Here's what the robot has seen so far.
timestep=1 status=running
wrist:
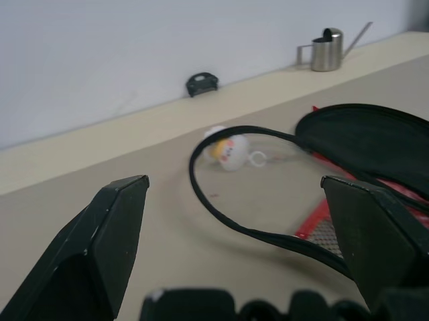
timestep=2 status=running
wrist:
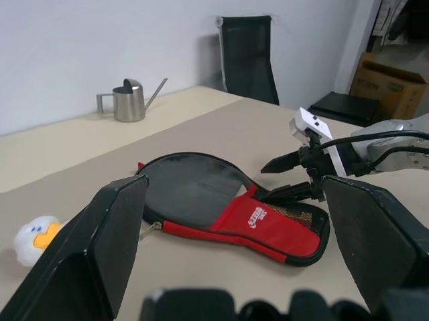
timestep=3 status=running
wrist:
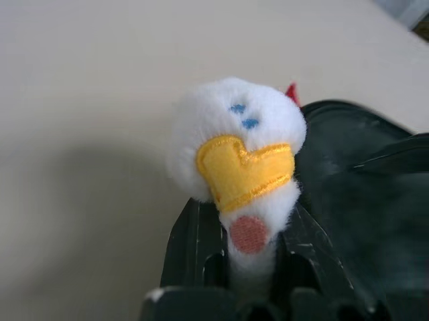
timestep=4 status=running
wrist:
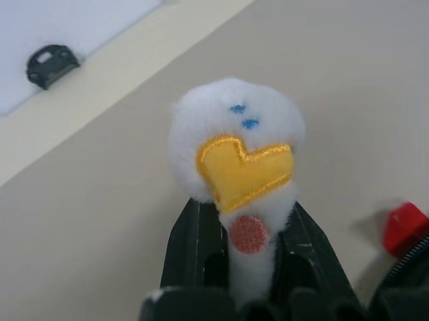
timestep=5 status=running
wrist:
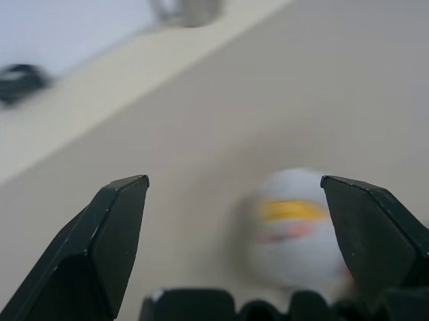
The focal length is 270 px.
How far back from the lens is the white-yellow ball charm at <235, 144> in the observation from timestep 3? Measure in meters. Roughly 0.064m
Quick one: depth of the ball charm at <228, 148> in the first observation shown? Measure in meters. Roughly 0.328m
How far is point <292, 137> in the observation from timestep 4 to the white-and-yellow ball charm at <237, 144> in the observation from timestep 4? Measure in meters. Roughly 0.017m
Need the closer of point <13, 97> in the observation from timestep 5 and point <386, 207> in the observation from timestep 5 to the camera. Point <386, 207> in the observation from timestep 5
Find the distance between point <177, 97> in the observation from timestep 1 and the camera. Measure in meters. Roughly 0.681m
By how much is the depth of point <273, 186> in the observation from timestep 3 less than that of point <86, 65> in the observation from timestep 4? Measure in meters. 0.434m
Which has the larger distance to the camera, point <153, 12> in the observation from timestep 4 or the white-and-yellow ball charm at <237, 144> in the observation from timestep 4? Point <153, 12> in the observation from timestep 4
